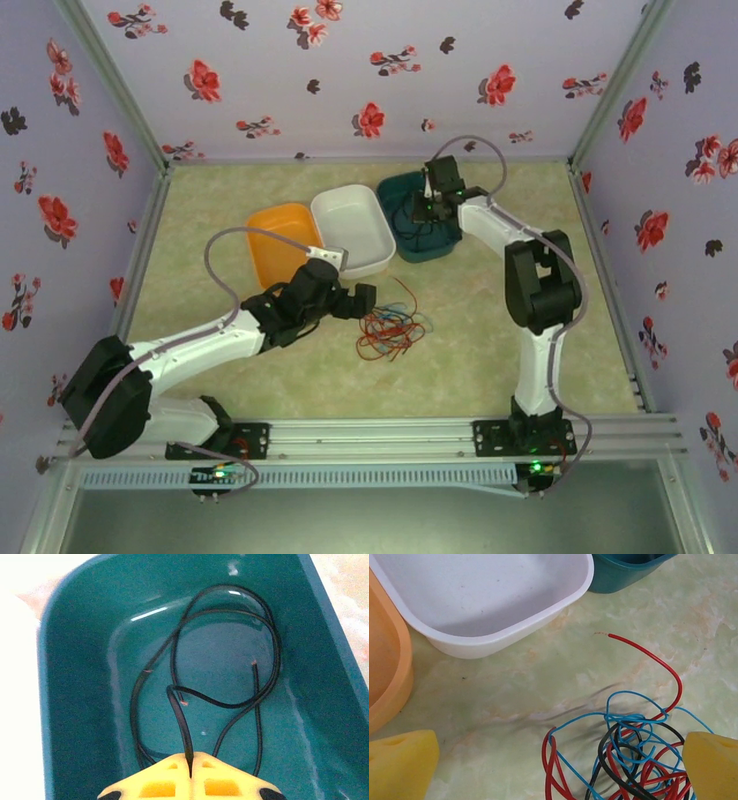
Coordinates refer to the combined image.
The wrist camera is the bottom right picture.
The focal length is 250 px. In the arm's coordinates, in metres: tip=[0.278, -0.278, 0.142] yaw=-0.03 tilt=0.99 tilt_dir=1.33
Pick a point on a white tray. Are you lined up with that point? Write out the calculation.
White tray: at (513, 626)
Spot straight below the gripper: (514, 749)
Offset right in the image ≈ -0.017 m
Offset up in the image ≈ 0.076 m
Image right, in the arm's axes = (cos(yaw), sin(yaw)) = (cos(-0.03), sin(-0.03)) = (1.000, -0.030)
Image up, in the arm's axes = (-sin(yaw), cos(yaw)) = (0.030, 1.000)
Move = offset right · image right + offset up · image up = -0.017 · (1.000, -0.030) + 0.076 · (0.030, 1.000) = (-0.015, 0.077) m
Target = tip + move = (0.278, -0.278) + (-0.015, 0.077) = (0.263, -0.201) m
Distance to move = √((-0.015)² + 0.077²) = 0.078 m
Lined up (within 0.02 m)? 0.078 ≥ 0.02, so no
